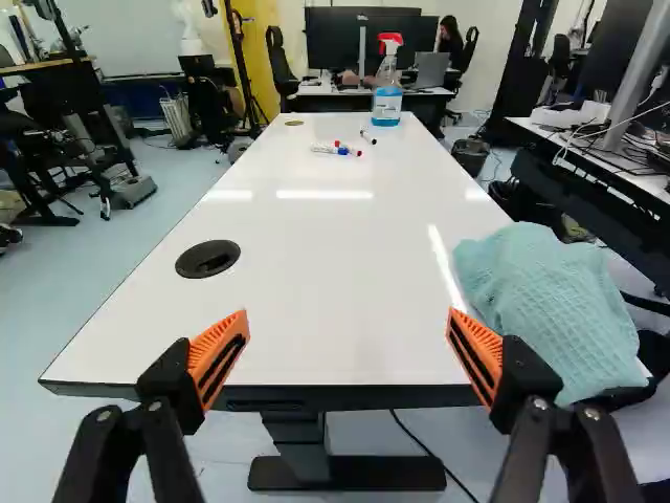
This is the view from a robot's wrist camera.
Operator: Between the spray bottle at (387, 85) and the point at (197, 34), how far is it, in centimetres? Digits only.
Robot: 259.4
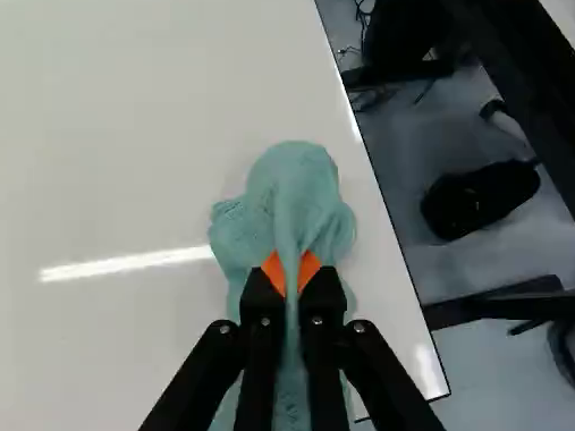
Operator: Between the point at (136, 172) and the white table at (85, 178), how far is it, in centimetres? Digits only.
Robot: 5.4
